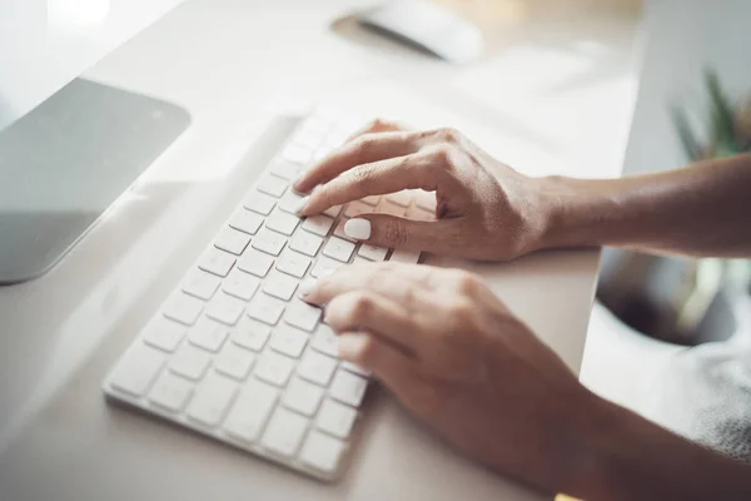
How long is the keyboard key located at (x=250, y=411) please? I need it in cm.
=> 3.0 cm
